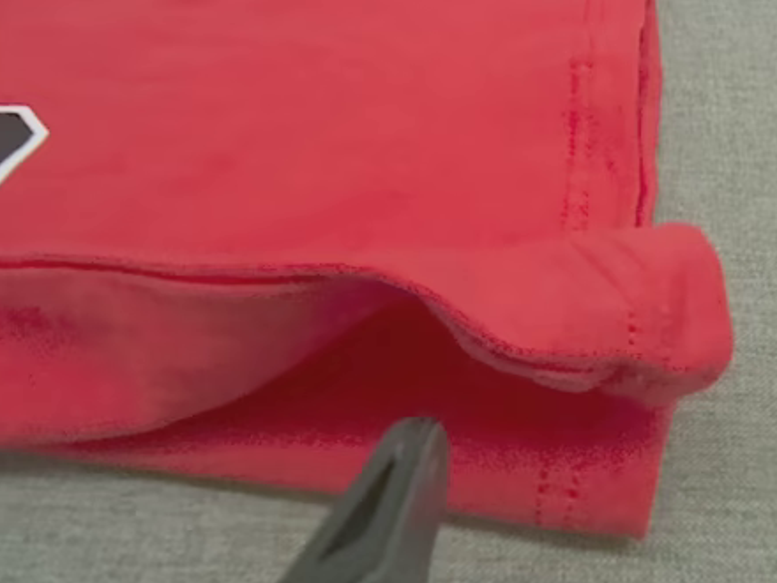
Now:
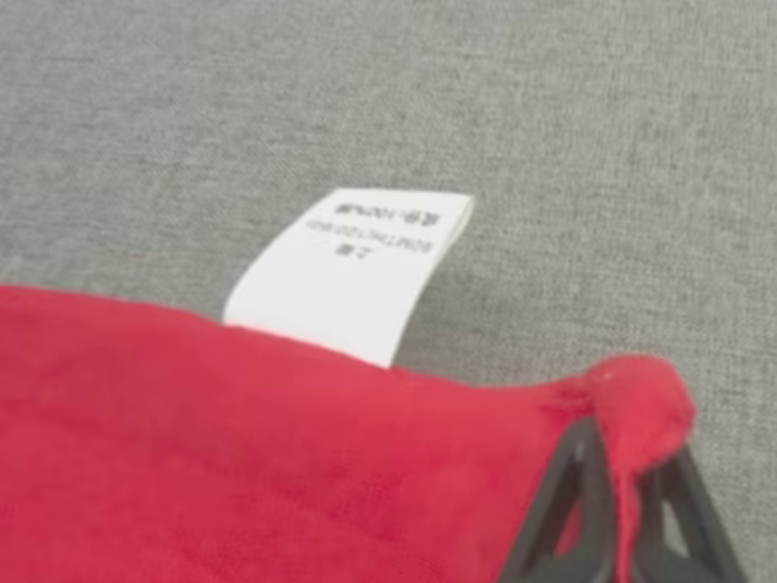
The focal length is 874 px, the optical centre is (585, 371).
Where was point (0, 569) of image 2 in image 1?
[191, 92]
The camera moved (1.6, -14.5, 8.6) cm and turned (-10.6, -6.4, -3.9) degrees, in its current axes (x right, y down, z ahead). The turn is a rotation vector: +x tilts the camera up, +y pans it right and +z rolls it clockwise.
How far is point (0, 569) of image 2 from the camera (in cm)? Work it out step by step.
Match in image 1: (191, 92)
Lens distortion: small
With the camera's turn undone = (191, 92) rotated by (10.6, 6.4, 3.9) degrees = (302, -107)
Disparity in y = -107 - 569 = -676 px
Pixels from centre = -107 - 371 = -478 px
Depth = (focal length × move down - pixels from centre × move ahead) / disparity = (874 × (-14.5) - (-478) × 8.6) / (-676) = (-12673 - (-4110.8)) / (-676) = -8562.2 / (-676) = 12.7 cm
